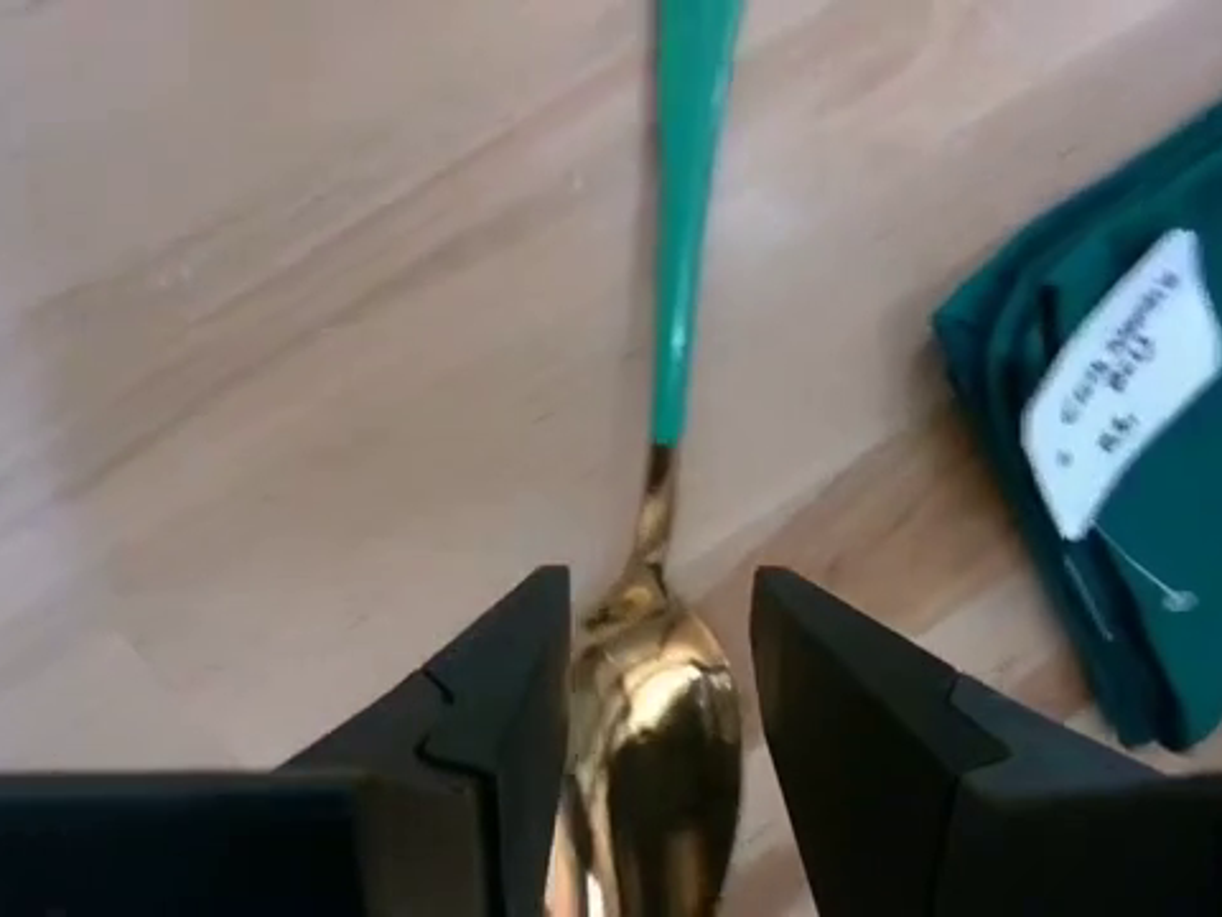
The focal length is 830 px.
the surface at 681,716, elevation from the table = 2 cm
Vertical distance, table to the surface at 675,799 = 2 cm
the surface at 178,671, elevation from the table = 0 cm
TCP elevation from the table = 4 cm
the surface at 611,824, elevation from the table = 2 cm
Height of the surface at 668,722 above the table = 2 cm
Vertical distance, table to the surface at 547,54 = 0 cm
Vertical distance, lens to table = 13 cm
